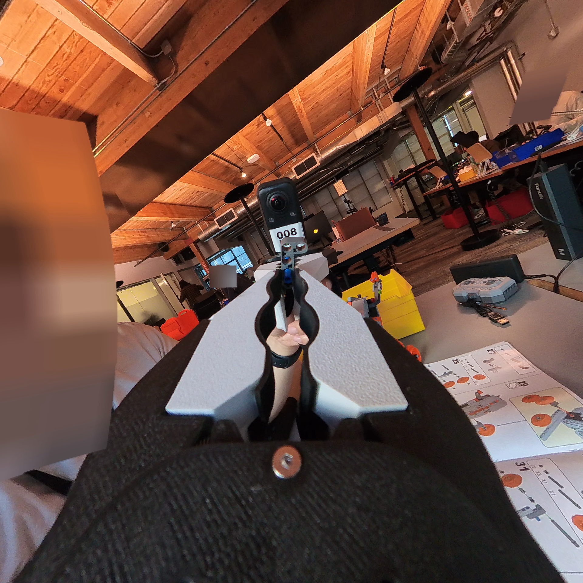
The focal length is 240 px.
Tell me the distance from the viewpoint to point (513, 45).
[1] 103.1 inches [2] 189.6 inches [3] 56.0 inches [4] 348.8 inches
[2]
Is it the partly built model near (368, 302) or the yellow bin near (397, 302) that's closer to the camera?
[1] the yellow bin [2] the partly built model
[2]
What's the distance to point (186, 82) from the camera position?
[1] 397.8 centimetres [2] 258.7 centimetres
[2]
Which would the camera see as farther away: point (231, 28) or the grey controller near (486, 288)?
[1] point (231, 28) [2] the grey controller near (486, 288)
[1]
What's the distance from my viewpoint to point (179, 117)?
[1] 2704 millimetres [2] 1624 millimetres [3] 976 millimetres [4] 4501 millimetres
[1]
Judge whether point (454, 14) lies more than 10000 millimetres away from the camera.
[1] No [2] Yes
[1]
